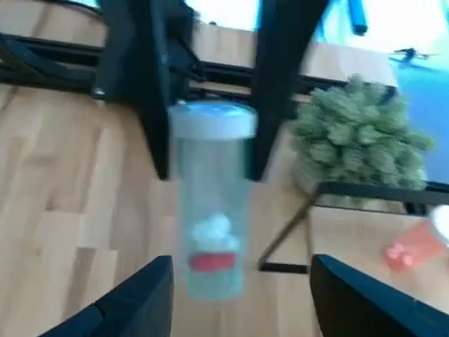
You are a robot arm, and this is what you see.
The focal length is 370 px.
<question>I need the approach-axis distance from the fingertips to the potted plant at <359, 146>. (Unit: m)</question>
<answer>Approx. 0.279 m</answer>
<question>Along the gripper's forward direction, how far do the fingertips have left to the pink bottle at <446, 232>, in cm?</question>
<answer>Approx. 11.5 cm</answer>
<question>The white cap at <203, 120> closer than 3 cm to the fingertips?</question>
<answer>No</answer>
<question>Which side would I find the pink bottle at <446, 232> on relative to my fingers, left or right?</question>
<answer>Right</answer>
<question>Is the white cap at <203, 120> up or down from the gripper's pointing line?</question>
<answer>Up</answer>
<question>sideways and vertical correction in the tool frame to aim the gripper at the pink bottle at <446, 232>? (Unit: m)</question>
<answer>Right by 0.136 m, down by 0.041 m</answer>
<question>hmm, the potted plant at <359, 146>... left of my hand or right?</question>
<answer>Right</answer>
